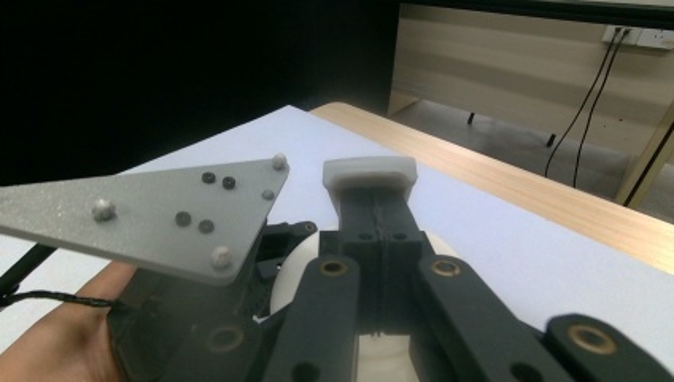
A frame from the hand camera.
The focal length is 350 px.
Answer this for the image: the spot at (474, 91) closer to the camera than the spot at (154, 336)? no
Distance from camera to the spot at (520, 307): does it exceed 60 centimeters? no
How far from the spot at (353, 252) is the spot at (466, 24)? 147.2 centimeters
